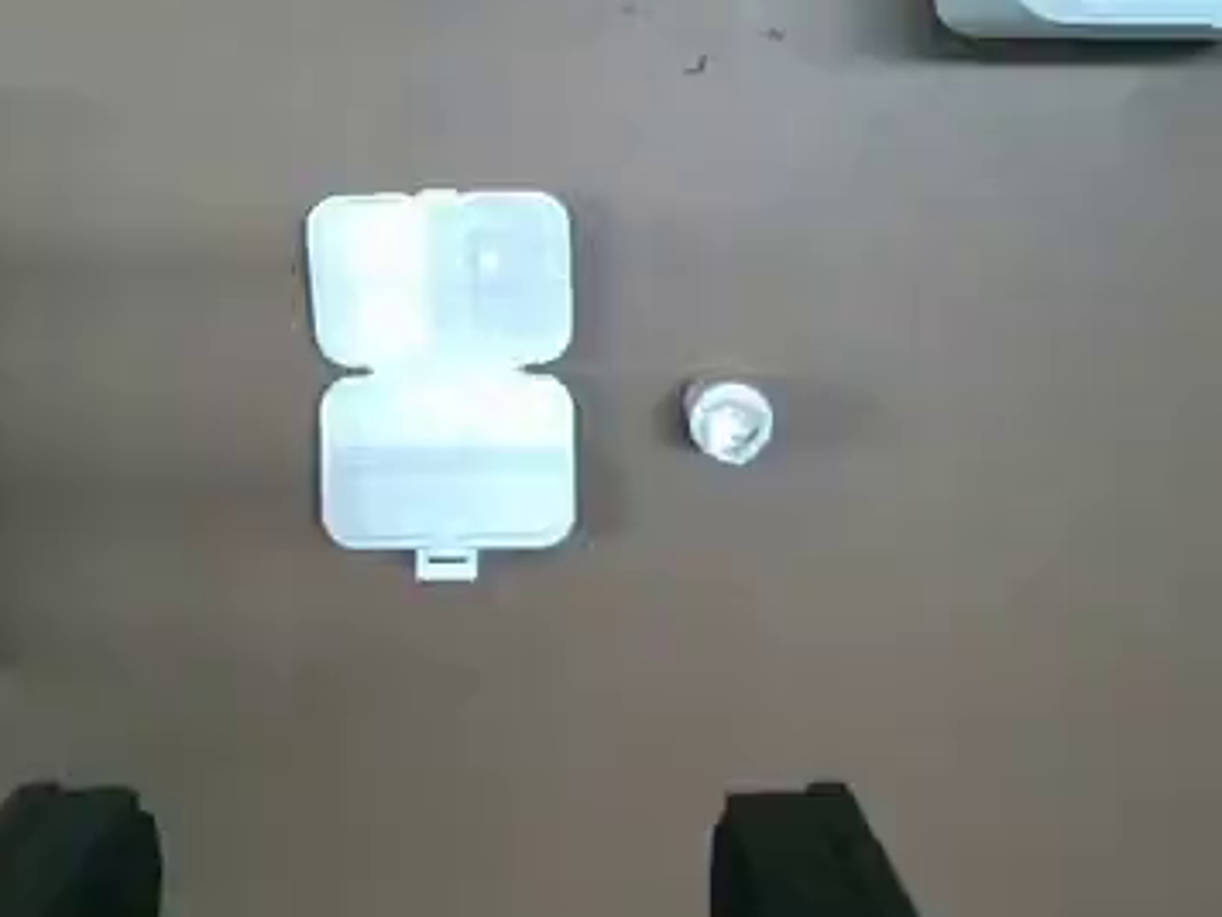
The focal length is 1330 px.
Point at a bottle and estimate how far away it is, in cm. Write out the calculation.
Position in the image: (725, 424)
Endpoints: (681, 422), (774, 422)
Size in pixels = 774 - 681 = 93 px
True size ≈ 3.8 cm
Depth = focal length × true size / size in pixels = 1330 × 3.8 / 93 = 54.3 cm
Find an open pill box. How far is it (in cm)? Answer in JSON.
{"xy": [437, 376], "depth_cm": 57.7}
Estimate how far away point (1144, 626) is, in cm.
60.3
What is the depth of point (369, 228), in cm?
56.2
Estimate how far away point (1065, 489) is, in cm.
59.2
